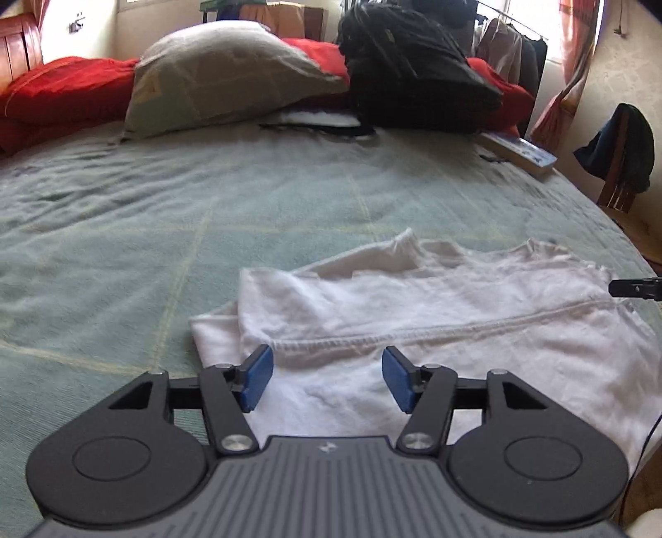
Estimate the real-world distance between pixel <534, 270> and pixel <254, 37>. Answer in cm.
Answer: 70.2
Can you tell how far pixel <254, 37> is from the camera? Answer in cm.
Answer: 51.9
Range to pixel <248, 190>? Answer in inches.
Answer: 12.8
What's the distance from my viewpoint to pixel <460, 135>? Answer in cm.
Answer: 64.0
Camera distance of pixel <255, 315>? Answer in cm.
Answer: 18.7
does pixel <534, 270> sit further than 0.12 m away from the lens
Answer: Yep.
